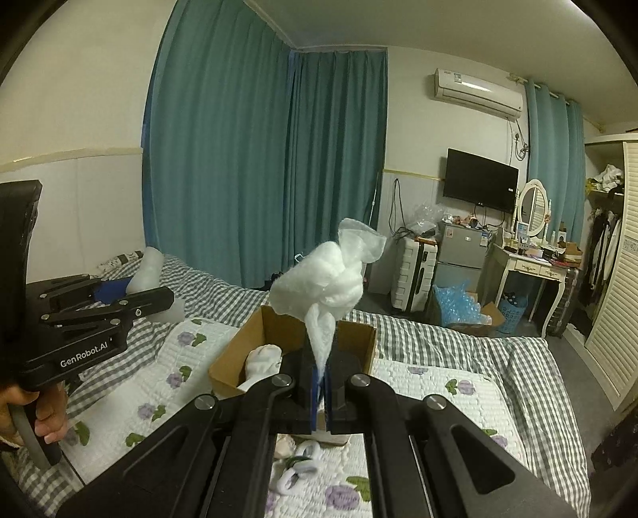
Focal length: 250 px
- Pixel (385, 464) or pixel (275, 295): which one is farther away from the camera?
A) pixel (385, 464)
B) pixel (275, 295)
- B
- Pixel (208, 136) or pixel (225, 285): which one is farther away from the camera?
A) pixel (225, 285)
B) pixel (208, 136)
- B
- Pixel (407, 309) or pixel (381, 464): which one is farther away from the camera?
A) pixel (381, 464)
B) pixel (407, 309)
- B
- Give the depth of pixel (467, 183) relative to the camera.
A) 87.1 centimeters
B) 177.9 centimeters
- B
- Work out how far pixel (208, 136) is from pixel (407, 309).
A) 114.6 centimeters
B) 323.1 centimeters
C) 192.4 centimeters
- C
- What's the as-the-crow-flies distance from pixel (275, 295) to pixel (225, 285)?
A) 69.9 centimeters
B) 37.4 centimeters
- A
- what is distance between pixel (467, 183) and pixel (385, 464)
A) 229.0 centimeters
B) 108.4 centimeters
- A
